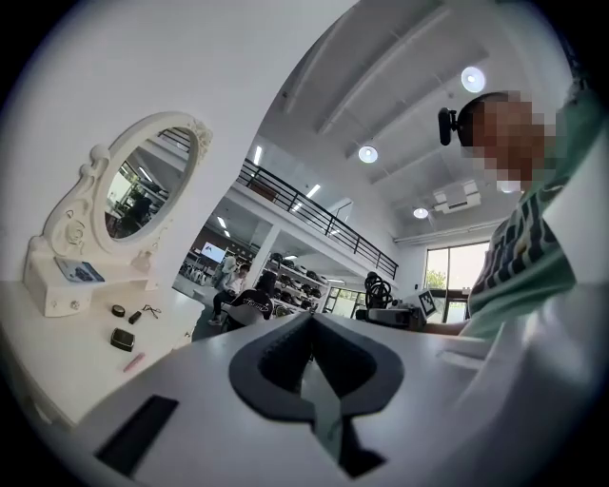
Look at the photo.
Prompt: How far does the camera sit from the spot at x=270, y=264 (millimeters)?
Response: 3514 millimeters

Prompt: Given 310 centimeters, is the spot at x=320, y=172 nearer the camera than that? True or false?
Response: false

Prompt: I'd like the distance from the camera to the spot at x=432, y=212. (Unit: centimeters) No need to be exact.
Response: 440 centimeters

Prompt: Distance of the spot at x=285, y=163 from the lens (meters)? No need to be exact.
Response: 4.87 meters

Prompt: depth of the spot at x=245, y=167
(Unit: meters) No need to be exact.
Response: 3.63 meters

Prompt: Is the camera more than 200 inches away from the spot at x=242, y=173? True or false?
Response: false

